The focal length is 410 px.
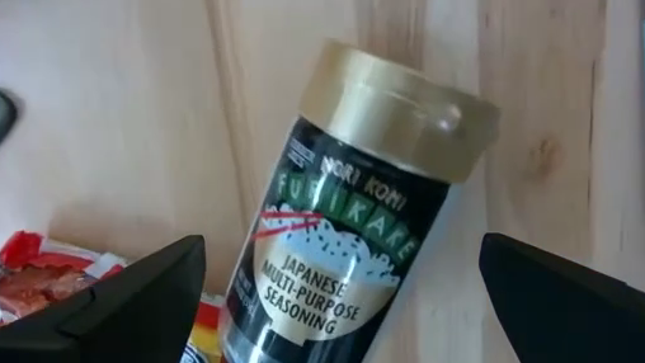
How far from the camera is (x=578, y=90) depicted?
154 millimetres

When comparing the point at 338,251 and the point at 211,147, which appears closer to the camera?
the point at 338,251

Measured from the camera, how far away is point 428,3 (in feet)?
0.494

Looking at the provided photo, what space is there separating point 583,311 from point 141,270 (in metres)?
0.083

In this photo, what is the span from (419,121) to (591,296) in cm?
5.5

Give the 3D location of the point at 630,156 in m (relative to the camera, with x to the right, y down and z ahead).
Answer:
(0.117, -0.009, 0.159)

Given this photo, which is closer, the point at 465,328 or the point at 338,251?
the point at 338,251

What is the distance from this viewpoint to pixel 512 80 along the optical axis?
0.155 meters

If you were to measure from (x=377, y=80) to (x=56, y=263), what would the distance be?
0.528 feet

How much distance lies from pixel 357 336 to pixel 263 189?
0.244 feet

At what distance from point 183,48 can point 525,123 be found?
13.6 cm

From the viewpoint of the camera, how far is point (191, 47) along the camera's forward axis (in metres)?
0.161

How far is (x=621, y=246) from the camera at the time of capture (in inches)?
6.62

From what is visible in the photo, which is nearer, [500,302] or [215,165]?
[500,302]

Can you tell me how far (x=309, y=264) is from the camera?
0.119 m

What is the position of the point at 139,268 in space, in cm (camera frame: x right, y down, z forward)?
(-3.7, 1.8, 8.2)

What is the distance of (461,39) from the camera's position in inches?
6.02

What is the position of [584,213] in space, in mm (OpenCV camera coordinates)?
(104, 13, 166)

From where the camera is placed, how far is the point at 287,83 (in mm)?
162

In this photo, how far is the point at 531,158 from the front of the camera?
162 mm

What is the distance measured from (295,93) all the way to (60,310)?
0.117 metres
